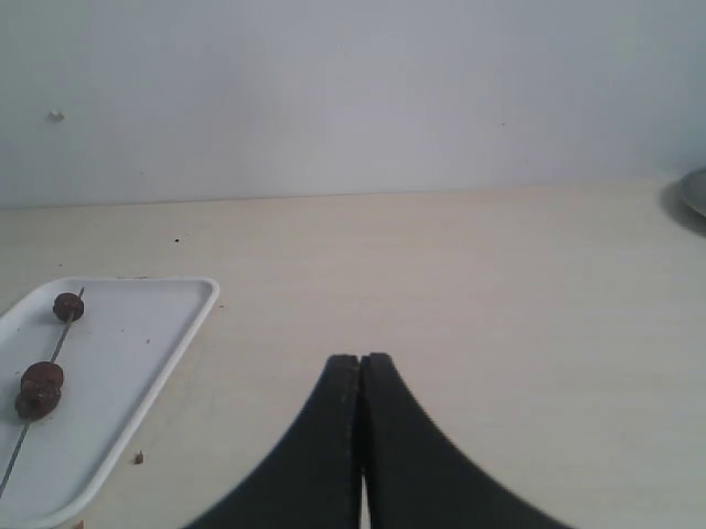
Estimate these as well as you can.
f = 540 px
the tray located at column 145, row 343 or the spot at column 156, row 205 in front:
tray located at column 145, row 343
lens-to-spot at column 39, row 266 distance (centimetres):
58.7
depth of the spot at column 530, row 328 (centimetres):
42.8
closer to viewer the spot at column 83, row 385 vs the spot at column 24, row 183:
spot at column 83, row 385
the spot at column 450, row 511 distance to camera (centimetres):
6.3
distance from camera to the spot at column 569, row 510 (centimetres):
29.4
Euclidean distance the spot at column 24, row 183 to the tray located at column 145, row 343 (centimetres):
41.1
